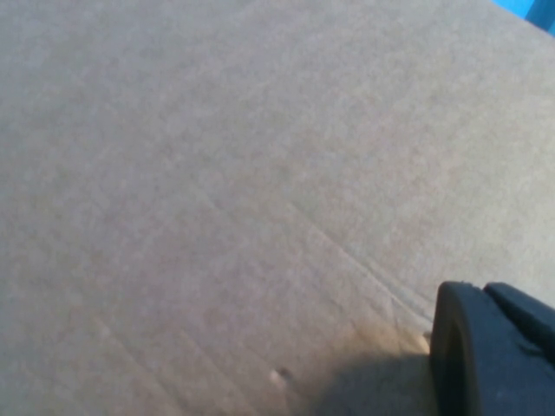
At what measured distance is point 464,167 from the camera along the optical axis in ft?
0.491

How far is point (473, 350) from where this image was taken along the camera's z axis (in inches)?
3.26

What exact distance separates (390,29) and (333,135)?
56mm

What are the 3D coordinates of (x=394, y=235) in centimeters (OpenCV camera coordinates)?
(3.1, 0.5, 13.5)

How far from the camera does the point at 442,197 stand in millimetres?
143

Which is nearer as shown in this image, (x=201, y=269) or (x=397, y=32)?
(x=201, y=269)

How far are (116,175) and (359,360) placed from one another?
0.247ft

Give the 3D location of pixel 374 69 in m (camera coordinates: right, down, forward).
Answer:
(0.033, -0.047, 0.169)

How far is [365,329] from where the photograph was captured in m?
0.120

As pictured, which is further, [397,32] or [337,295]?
[397,32]

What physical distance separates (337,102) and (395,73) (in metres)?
0.025

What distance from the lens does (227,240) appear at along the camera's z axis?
0.129 m

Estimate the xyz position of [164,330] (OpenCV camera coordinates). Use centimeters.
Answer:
(-2.4, 2.5, 11.5)

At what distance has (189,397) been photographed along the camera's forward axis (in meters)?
0.108

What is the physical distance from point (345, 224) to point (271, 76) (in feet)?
0.185

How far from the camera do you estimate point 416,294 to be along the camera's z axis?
4.96 inches

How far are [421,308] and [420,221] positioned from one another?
2.5 cm

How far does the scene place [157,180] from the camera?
0.136 m

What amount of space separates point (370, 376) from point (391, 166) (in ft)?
0.196

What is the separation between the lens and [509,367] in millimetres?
78
